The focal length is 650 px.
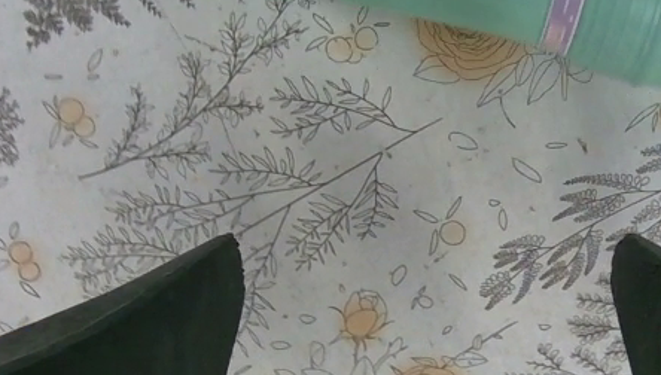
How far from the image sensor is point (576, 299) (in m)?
0.225

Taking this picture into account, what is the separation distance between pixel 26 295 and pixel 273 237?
0.105 meters

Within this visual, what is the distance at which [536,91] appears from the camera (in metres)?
0.216

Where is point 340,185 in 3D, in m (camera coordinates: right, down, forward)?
(0.004, -0.001, 0.238)

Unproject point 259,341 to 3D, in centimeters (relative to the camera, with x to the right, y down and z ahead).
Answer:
(-2.6, 5.9, 25.6)

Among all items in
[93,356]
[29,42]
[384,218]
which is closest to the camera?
[93,356]

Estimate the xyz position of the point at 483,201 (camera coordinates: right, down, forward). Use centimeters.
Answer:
(5.5, 0.5, 22.7)

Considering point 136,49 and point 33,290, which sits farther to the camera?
point 33,290

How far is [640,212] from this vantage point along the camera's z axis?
21.4cm

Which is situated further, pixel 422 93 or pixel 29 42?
pixel 29 42

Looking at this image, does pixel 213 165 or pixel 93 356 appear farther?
pixel 213 165

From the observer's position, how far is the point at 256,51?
23.7cm

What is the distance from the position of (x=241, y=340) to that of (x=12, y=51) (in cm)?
13.8

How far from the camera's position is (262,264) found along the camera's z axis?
0.250 metres

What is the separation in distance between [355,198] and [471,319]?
0.062 meters

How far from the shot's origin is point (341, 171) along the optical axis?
23.7cm

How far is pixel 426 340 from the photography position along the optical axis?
0.789 ft

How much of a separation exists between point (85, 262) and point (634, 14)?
0.218 meters

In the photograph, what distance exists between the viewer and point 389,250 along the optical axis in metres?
0.238

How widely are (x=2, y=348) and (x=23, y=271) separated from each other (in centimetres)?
19.6

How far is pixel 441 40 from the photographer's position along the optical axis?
221mm

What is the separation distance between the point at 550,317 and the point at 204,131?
0.474 feet

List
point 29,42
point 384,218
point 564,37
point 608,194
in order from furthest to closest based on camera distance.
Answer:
point 29,42
point 384,218
point 608,194
point 564,37
